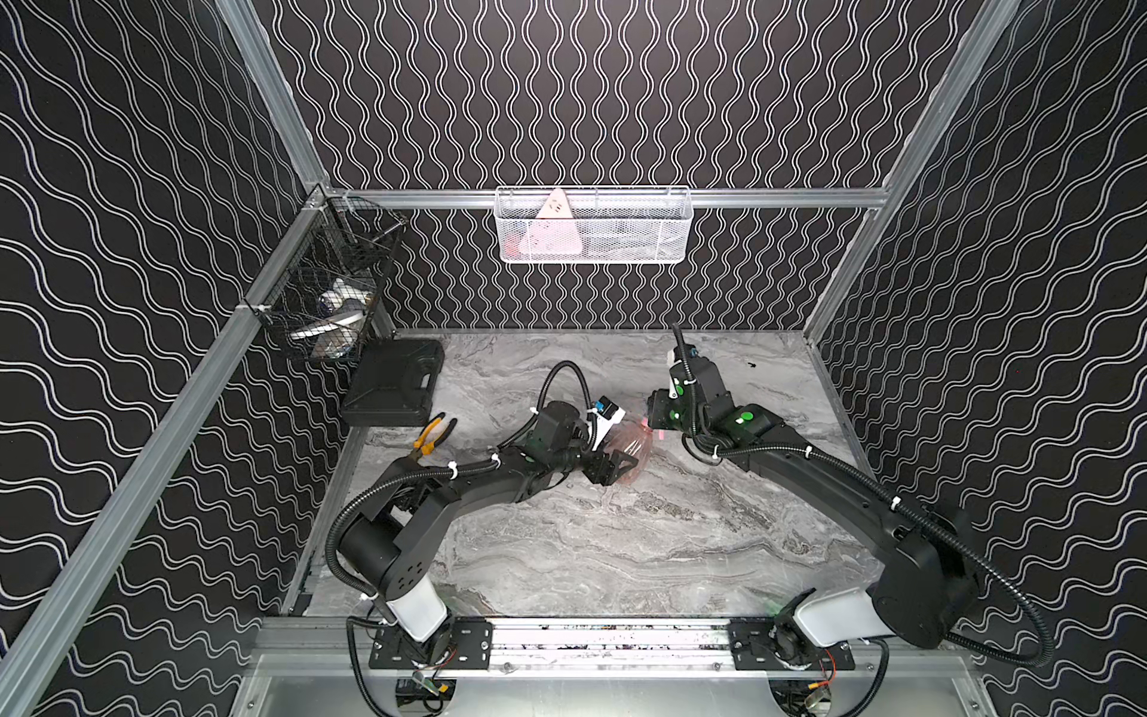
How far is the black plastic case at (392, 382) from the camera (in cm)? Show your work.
Opposite edges: (350, 382), (435, 382)
Actual size ≈ 19.4 cm
Apparent size = 435 - 350 = 85 px
Focal length ≈ 450 px
Distance from the camera = focal length * actual size / apparent size = 450 * 19.4 / 85 = 102.7 cm
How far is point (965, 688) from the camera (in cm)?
72.8
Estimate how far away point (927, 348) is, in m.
0.844
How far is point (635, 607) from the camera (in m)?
0.799
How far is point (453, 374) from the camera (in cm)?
114.1
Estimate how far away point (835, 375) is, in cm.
117.4
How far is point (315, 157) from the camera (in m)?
0.885
